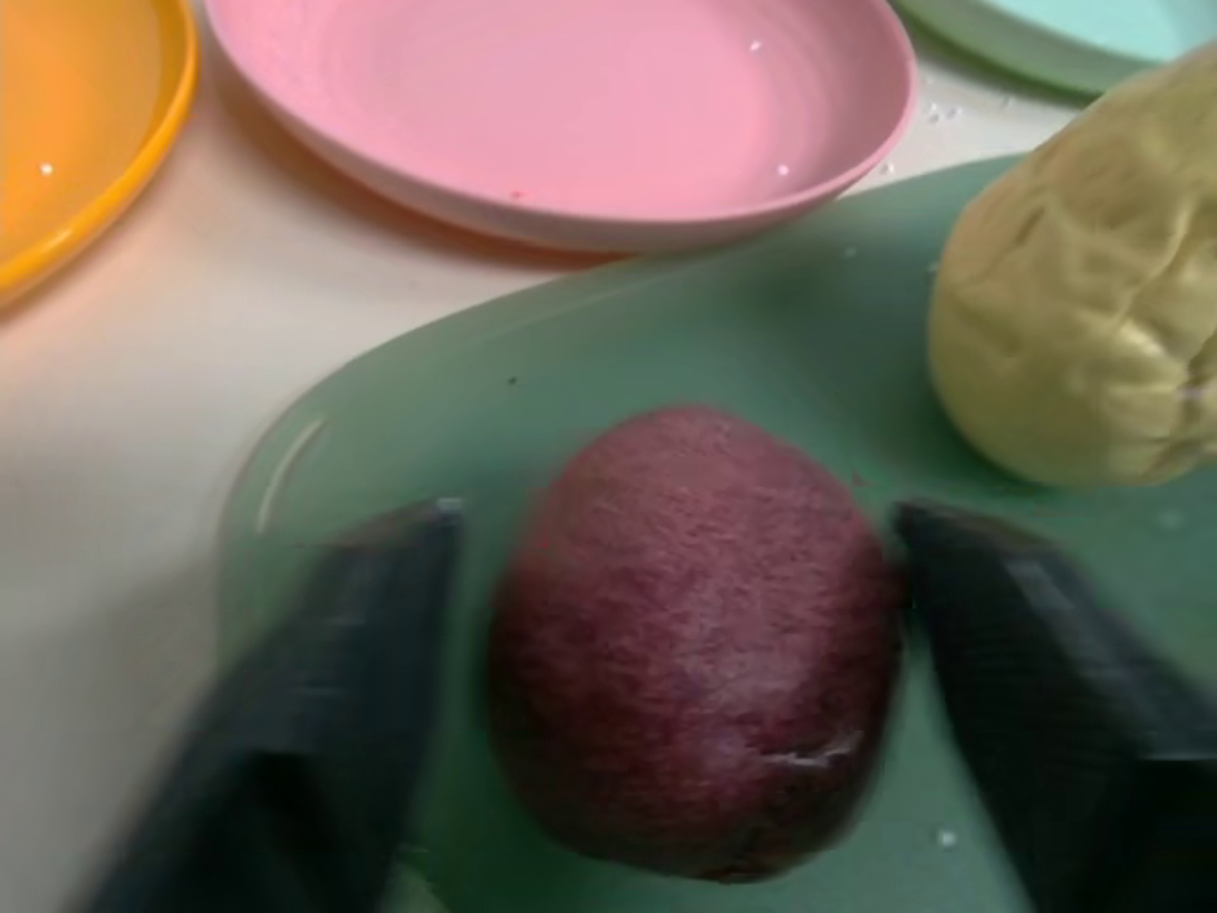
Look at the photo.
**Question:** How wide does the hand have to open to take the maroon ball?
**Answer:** About 4.8 cm, judging by the image.

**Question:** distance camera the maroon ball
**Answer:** About 7.9 cm.

